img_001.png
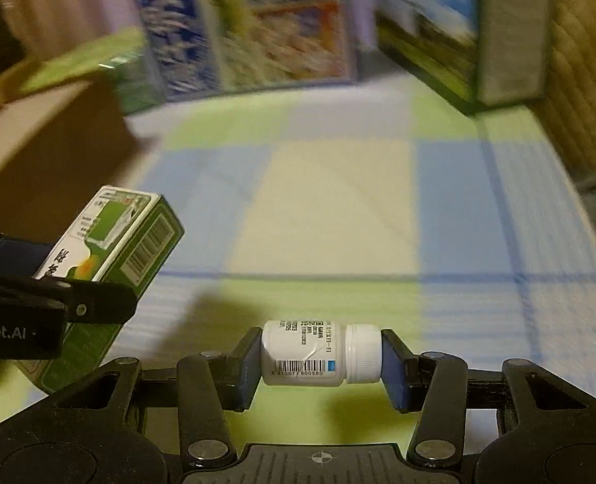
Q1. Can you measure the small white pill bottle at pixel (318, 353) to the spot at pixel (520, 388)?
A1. About 73 millimeters

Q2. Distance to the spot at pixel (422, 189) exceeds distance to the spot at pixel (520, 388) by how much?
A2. About 254 millimeters

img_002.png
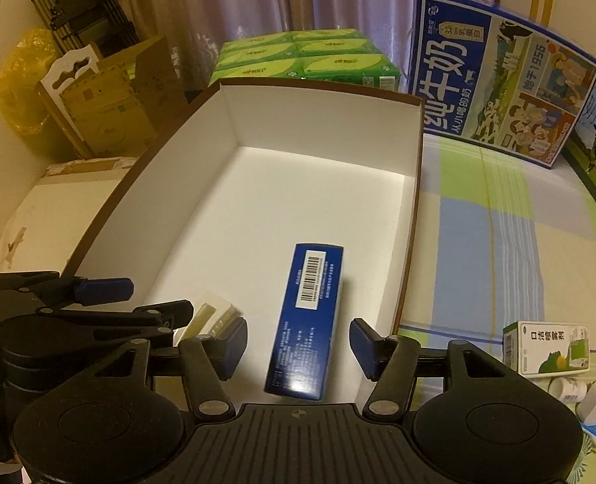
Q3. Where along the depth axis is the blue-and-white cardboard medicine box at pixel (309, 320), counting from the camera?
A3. About 198 millimeters

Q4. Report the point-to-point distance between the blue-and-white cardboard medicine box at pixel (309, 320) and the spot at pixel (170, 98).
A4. About 1063 millimeters

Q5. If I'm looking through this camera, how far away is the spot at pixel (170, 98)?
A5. About 928 millimeters

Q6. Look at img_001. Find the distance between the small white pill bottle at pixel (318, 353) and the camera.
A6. About 130 millimeters

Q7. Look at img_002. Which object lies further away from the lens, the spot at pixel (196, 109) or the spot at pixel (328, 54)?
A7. The spot at pixel (328, 54)

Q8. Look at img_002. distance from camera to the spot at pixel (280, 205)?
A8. About 340 millimeters

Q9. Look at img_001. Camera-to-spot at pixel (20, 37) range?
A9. About 1371 millimeters

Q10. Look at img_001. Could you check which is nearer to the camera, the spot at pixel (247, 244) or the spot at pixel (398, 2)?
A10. The spot at pixel (247, 244)

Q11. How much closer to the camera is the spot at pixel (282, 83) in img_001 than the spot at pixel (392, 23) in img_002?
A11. 450 millimeters

